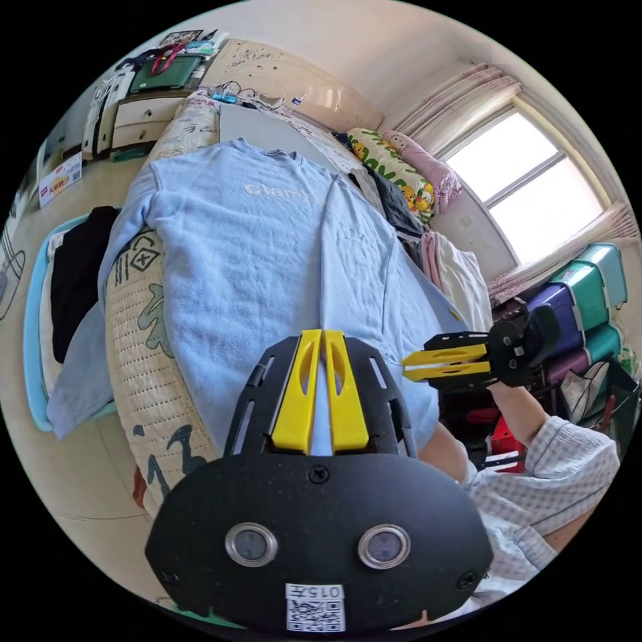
1. Give an estimate of the distance between the spot at pixel (376, 396) and the spot at pixel (398, 339).
1) 135 mm
2) 232 mm
2
2. need distance the spot at pixel (199, 180) to the light blue sweatshirt seen at (267, 241)
1) 179 mm
2) 303 mm
3) 106 mm
1
3. Please estimate how far the spot at pixel (247, 307) lies from the spot at pixel (223, 416).
1) 163 mm
2) 102 mm
2
